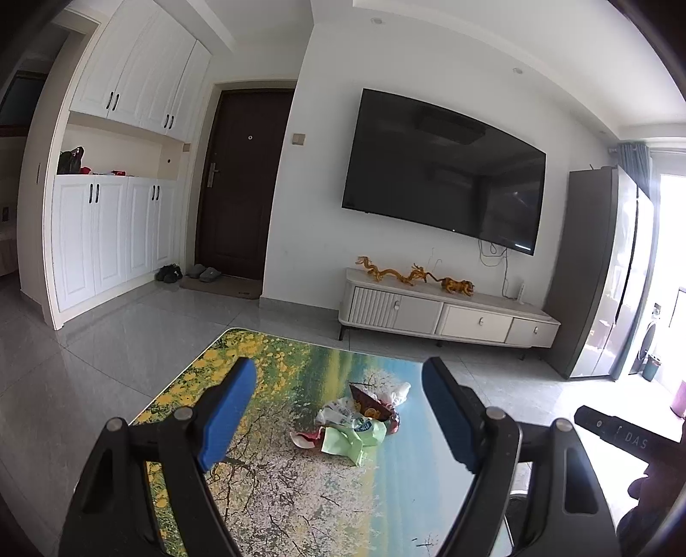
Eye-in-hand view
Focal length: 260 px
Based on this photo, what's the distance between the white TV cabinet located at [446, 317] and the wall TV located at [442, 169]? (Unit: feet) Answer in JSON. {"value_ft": 3.3}
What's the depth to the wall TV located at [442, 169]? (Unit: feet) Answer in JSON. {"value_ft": 5.2}
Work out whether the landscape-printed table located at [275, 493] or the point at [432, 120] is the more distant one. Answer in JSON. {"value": "point at [432, 120]"}
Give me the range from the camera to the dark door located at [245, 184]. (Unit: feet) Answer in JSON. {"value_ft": 7.5}
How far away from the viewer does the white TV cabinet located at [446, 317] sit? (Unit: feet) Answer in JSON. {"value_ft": 5.4}
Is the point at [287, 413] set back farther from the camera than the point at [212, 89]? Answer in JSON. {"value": false}
